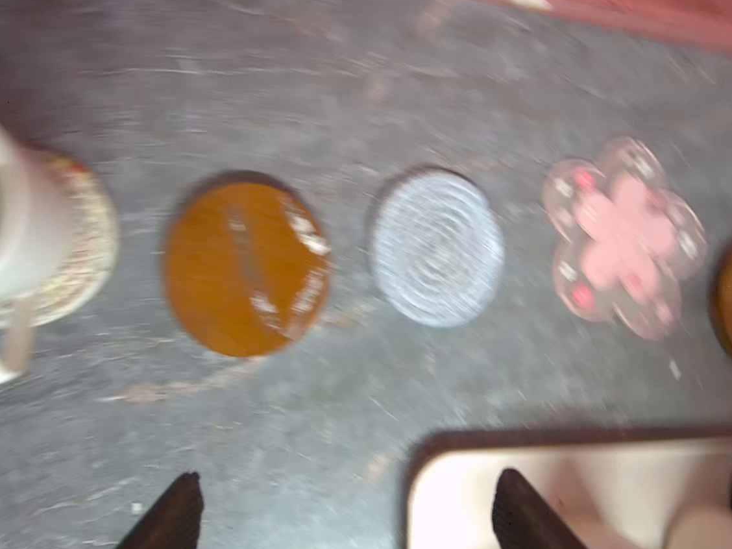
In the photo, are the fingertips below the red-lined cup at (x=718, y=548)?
no
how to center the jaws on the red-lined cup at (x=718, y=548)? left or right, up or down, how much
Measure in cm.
right by 27.1 cm and down by 24.1 cm
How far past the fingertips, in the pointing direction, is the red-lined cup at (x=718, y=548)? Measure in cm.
around 12.9 cm
